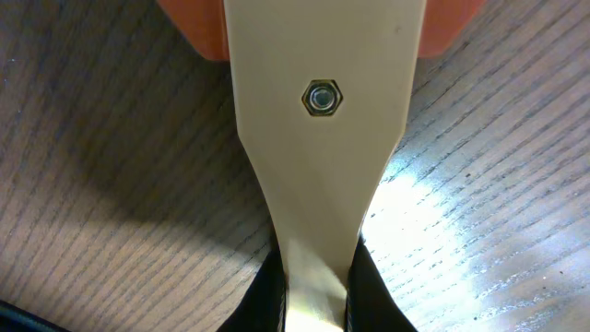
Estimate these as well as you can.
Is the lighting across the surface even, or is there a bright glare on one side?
Bright glare on one side
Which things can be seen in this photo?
A pale tapered part with a hex fastener, orange-red pieces behind it, black pieces at the bottom edge, and a wood-grain surface.
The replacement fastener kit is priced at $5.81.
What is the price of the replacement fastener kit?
$5.81
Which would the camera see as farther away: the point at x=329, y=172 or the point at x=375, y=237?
It's the point at x=375, y=237.
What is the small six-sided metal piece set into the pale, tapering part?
It is a hex nut or bolt fastener.
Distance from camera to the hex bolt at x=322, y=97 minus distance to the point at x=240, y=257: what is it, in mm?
-34 millimeters.
